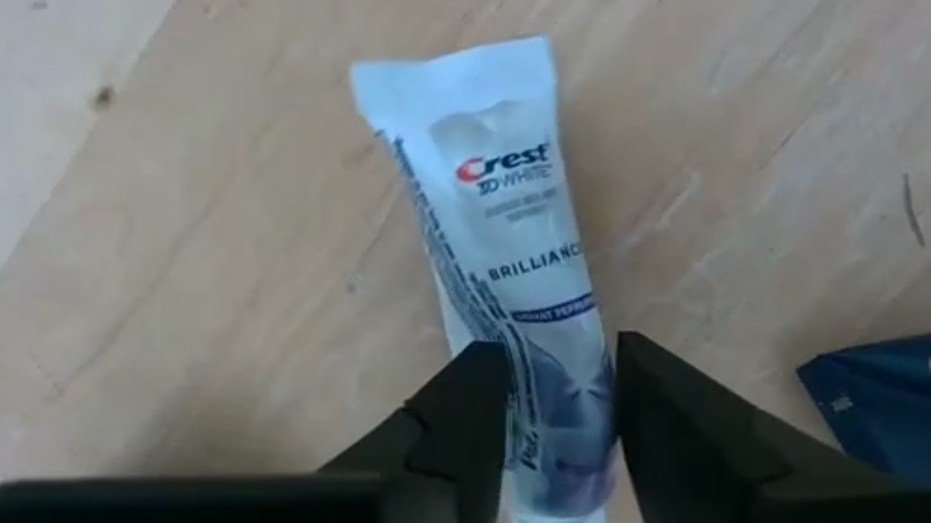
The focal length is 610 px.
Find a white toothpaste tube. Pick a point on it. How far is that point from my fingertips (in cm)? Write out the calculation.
Where the fingertips would meet: at (558, 353), depth ≈ 11.0 cm
White toothpaste tube: at (457, 109), depth ≈ 10.0 cm
Forward = object depth - fingertip depth = 10.0 - 11.0 = -1.0 cm
Right of the fingertips ≈ -1.8 cm
Down from the fingertips ≈ -4.2 cm
Distance = sqrt(forward^2 + right^2 + down^2) = sqrt((-1.0)^2 + (-1.8)^2 + (-4.2)^2) = 4.7 cm
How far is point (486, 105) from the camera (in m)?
0.100
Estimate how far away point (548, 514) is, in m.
0.107
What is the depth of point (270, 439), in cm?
13.3
